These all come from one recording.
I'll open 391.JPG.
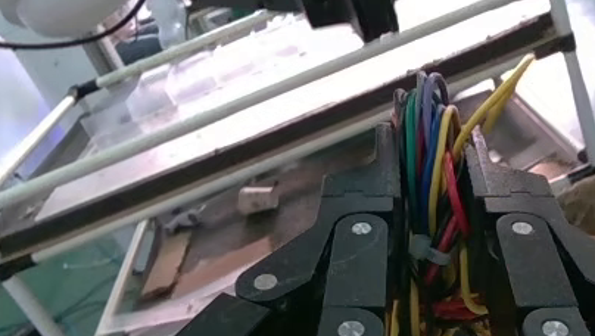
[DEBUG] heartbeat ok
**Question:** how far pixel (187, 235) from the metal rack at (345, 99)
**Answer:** 0.842 meters

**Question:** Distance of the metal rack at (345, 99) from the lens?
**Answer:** 1.071 meters

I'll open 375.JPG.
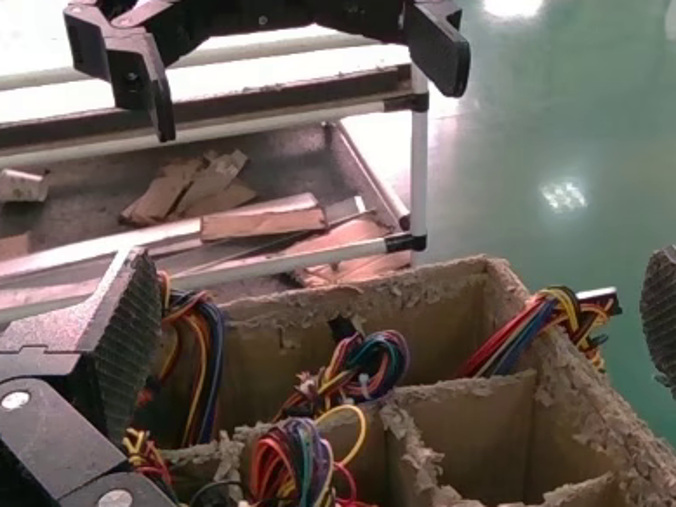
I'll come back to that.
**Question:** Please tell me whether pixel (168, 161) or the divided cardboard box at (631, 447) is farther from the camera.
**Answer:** pixel (168, 161)

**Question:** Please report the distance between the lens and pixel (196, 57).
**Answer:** 1.097 meters

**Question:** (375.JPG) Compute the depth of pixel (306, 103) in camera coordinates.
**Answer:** 1.143 meters

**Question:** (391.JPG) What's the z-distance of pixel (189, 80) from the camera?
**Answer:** 1.506 meters

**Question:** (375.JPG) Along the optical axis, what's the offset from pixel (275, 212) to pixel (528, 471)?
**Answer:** -1.073 meters

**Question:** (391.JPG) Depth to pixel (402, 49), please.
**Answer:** 1.126 meters

